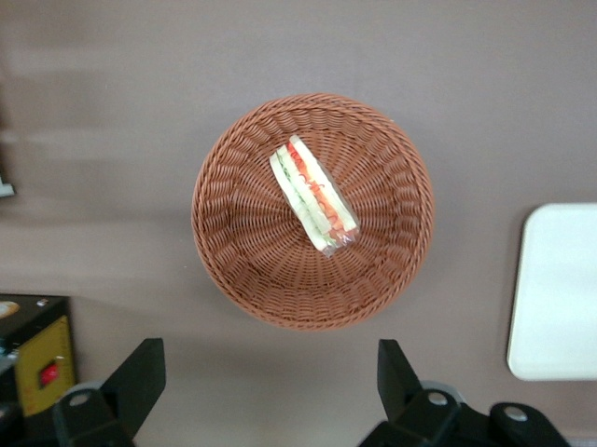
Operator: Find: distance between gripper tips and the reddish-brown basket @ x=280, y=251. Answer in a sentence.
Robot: Measured from the fingertips, the reddish-brown basket is 329 mm away.
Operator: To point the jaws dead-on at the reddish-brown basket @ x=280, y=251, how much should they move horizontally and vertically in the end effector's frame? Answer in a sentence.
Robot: The alignment correction needed for the reddish-brown basket @ x=280, y=251 in gripper coordinates is 14 mm to the left and 34 mm down.
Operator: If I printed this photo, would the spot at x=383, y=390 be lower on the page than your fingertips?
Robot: Yes.
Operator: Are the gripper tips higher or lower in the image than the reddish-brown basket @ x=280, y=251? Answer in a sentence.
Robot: The gripper tips are lower in the image.
